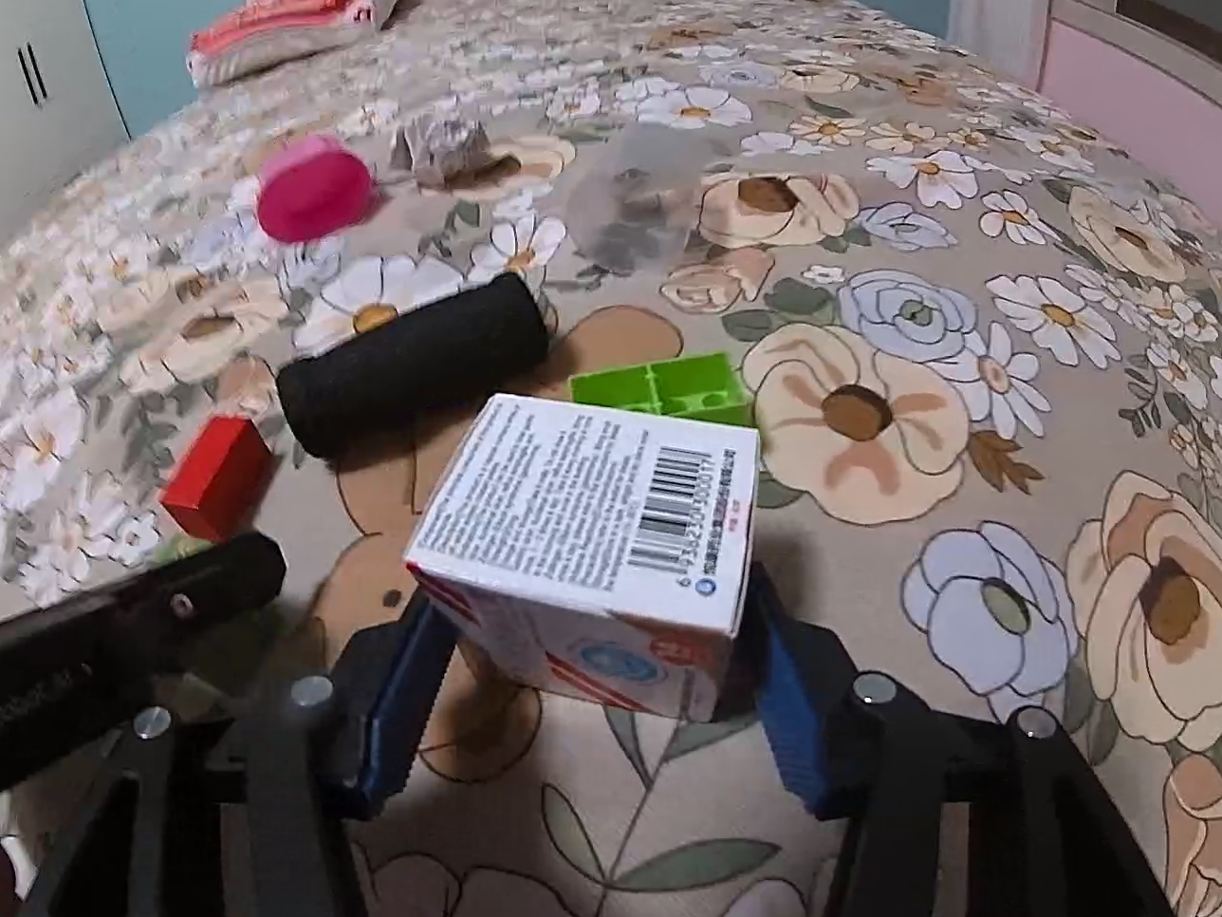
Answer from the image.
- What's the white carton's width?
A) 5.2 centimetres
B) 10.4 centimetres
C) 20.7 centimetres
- A)
